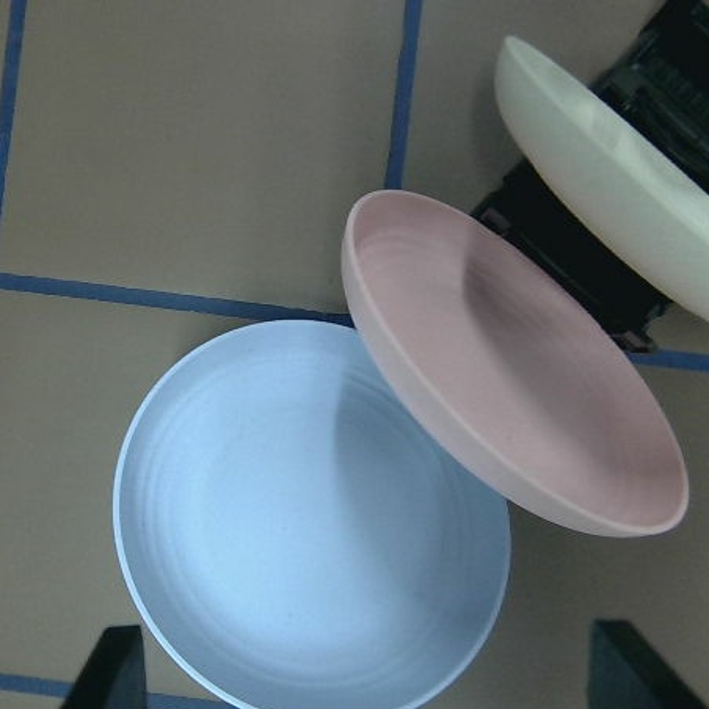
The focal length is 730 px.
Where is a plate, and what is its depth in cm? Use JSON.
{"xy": [312, 557], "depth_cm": 38.9}
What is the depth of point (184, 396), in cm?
37.4
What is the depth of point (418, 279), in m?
0.37
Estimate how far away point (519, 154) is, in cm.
43.1
